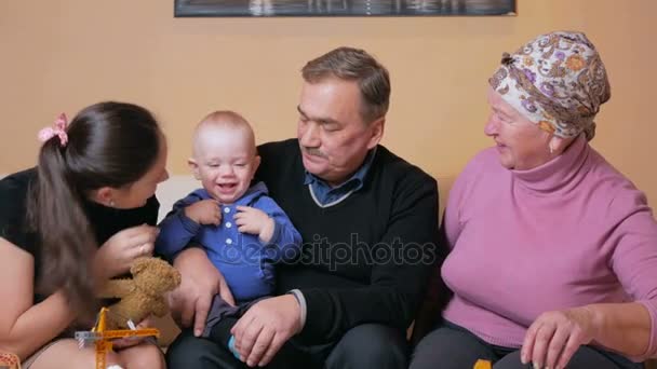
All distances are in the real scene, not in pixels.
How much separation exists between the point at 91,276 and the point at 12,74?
1.24m

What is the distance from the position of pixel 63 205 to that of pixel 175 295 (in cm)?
35

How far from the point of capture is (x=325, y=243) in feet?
6.99

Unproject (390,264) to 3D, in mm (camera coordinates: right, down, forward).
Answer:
(145, 188, 2070)

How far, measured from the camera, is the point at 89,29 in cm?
281

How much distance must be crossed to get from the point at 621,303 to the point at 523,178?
0.37m

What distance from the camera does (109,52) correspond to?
2818mm

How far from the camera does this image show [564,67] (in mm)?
1896

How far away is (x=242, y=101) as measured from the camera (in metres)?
2.83

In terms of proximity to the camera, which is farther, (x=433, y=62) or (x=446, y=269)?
(x=433, y=62)

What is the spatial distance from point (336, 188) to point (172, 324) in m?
0.65

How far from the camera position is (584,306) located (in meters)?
1.71

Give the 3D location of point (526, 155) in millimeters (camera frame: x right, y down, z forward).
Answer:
(439, -63, 1959)

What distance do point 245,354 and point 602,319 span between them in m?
0.73

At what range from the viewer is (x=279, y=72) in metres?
2.81

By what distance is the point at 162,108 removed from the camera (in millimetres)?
2820

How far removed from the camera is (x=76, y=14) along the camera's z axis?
2807 mm

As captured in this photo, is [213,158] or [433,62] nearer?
[213,158]

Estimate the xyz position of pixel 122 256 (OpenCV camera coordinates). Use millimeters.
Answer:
(-445, 155, 1912)

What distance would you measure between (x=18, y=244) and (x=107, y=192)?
0.21 m

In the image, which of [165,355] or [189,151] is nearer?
[165,355]
